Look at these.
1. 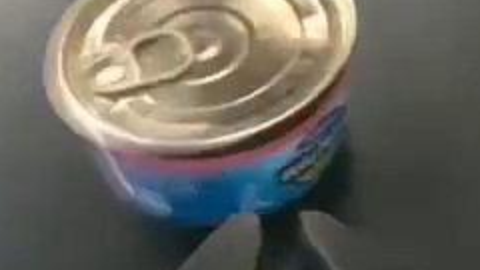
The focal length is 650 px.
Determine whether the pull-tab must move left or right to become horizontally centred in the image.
right
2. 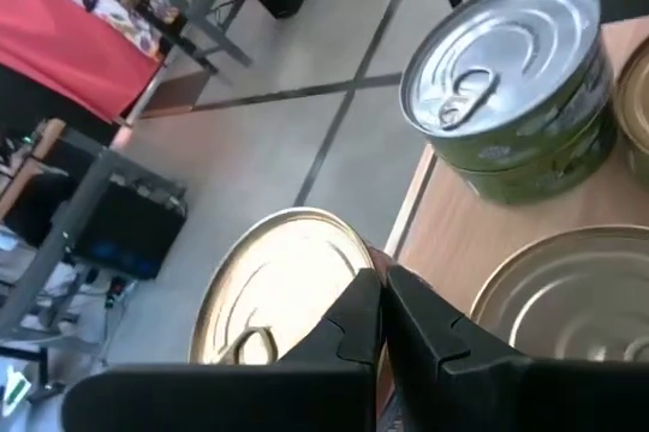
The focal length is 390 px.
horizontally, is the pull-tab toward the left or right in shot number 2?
right
